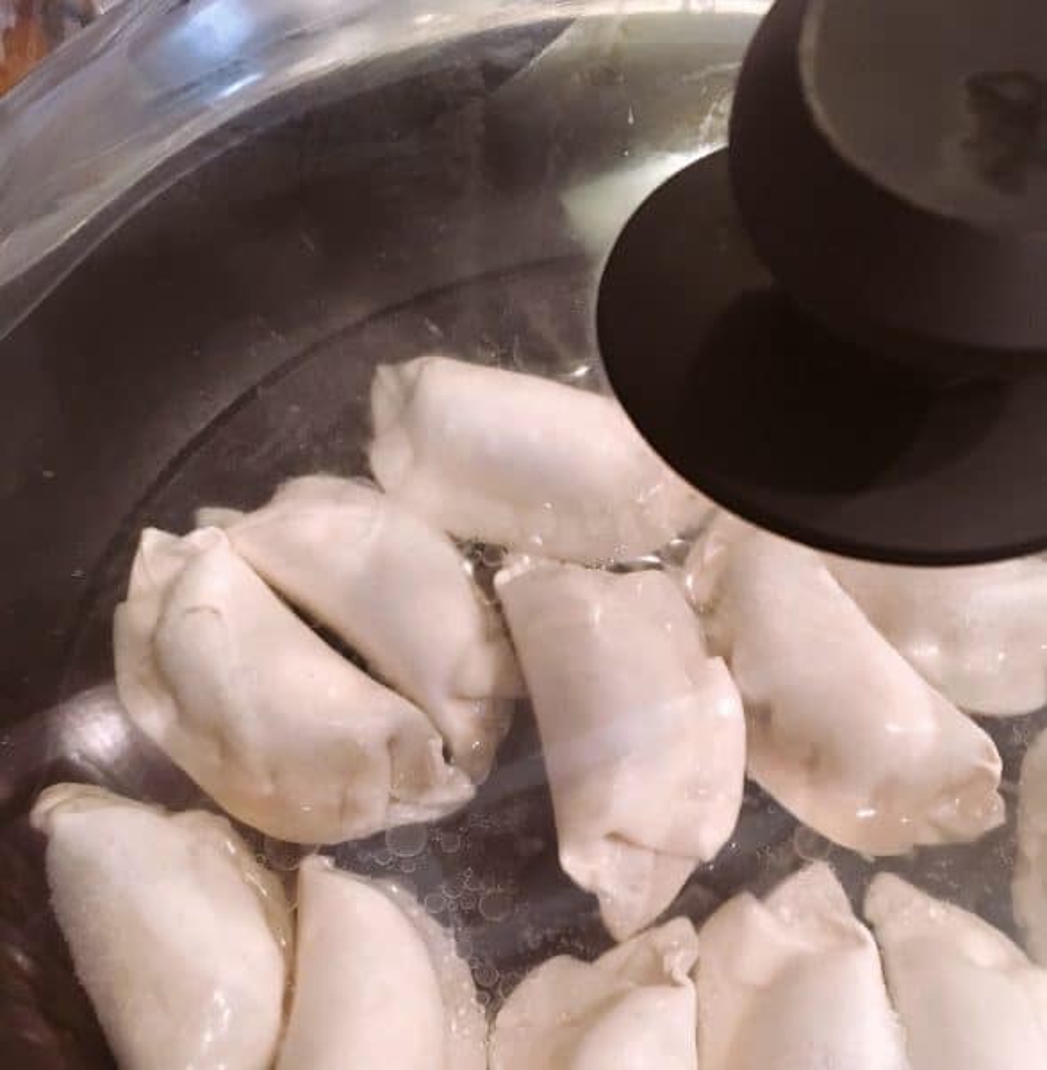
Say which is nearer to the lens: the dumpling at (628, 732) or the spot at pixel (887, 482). the spot at pixel (887, 482)
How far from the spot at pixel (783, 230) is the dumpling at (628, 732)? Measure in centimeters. 16.3 cm
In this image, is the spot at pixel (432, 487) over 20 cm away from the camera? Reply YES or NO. YES
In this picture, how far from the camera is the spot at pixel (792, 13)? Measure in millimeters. 293 mm
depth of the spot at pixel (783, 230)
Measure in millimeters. 290 mm
